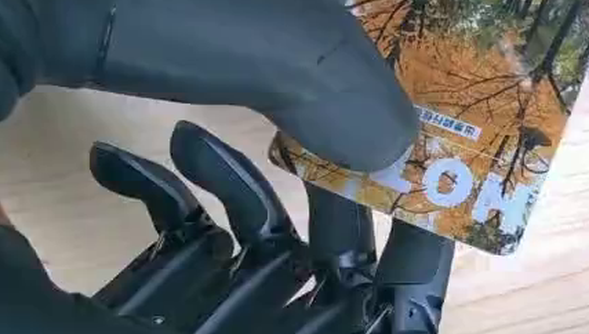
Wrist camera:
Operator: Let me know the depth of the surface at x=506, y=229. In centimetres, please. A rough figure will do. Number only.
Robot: 13
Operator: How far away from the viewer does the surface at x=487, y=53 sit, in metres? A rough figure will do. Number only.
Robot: 0.14
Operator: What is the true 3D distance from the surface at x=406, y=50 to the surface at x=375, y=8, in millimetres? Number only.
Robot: 13
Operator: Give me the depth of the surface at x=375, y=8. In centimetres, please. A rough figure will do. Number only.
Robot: 15
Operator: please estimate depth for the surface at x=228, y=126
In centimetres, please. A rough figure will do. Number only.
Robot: 21
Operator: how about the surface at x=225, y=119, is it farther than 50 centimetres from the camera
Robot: No.
